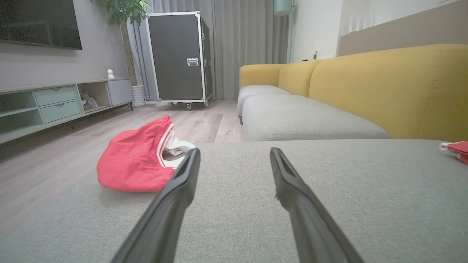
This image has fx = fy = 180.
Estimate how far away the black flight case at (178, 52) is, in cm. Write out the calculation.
Actual size: about 118.2 cm
Edges: (176, 12), (182, 102)
Size in pixels = sqrt((182 - 176)^2 + (102 - 12)^2) = 90 px
Depth = focal length * actual size / size in pixels = 180 * 118.2 / 90 = 236.4 cm
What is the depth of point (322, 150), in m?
0.432
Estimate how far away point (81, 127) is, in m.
2.011
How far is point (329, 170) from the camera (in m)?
0.340
